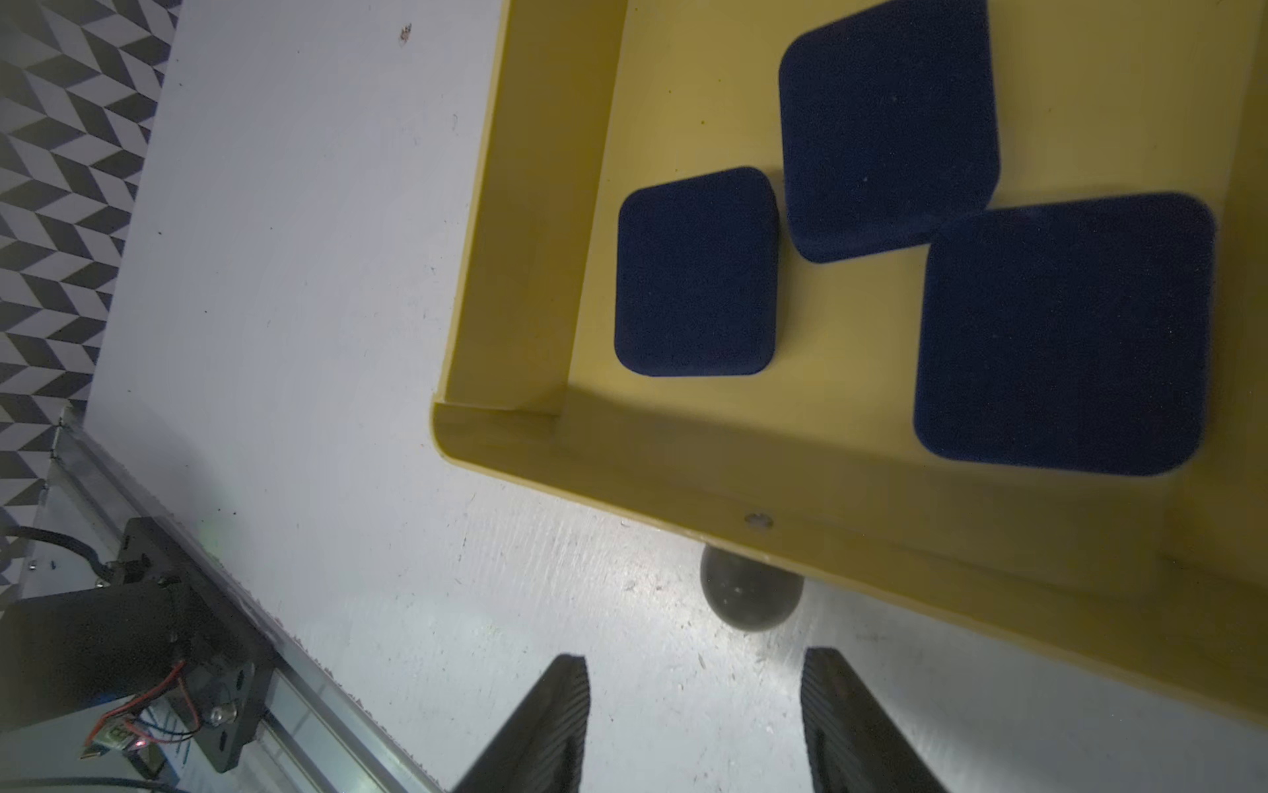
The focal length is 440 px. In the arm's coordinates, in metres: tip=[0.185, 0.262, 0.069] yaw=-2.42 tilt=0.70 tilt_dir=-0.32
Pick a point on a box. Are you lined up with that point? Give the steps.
Box: at (1116, 571)
Spot straight below the gripper: (735, 599)
Offset right in the image ~ 0.097 m
Offset up in the image ~ 0.017 m
Image right, in the arm's axes = (cos(yaw), sin(yaw)) = (cos(-2.42), sin(-2.42)) = (-0.751, -0.661)
Image up, in the arm's axes = (-sin(yaw), cos(yaw)) = (0.661, -0.751)
Move = offset right * image right + offset up * image up = 0.097 * (-0.751, -0.661) + 0.017 * (0.661, -0.751) = (-0.062, -0.077) m
New position = tip + move = (0.185, 0.262) + (-0.062, -0.077) = (0.123, 0.185) m
Distance to move = sqrt((-0.062)**2 + (-0.077)**2) = 0.099 m
Lined up (within 0.02 m)? 0.099 >= 0.02, so no
